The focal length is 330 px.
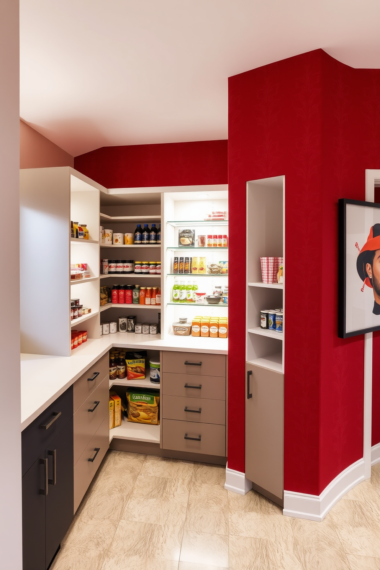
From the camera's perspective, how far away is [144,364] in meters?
2.87

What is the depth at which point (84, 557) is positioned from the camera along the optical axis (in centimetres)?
169

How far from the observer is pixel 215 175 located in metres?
3.08

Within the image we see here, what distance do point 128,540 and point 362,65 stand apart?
315 centimetres

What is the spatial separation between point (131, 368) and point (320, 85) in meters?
2.41

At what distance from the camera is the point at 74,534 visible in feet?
6.05

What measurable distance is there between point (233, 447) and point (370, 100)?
2.48m

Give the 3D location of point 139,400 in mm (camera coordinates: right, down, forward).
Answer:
(-428, 985, 2783)

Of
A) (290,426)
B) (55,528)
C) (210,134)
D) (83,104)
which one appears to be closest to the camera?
(55,528)

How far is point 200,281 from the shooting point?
10.0 ft

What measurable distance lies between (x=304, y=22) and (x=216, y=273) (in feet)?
5.57

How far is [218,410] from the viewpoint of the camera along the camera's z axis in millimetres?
2430

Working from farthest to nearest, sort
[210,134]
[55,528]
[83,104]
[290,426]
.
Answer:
[210,134] > [83,104] > [290,426] > [55,528]

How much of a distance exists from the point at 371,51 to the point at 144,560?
3077 millimetres

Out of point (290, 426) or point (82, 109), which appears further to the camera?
point (82, 109)

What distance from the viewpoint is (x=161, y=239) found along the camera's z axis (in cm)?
278

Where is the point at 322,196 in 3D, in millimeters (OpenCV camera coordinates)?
(752, -502, 1861)

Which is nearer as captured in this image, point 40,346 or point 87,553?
point 87,553

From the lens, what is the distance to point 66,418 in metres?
1.78

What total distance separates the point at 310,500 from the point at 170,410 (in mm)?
1085

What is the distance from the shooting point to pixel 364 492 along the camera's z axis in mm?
2176

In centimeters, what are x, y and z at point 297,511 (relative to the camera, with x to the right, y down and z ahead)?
(65, 137, 198)

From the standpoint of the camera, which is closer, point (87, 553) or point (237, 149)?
point (87, 553)
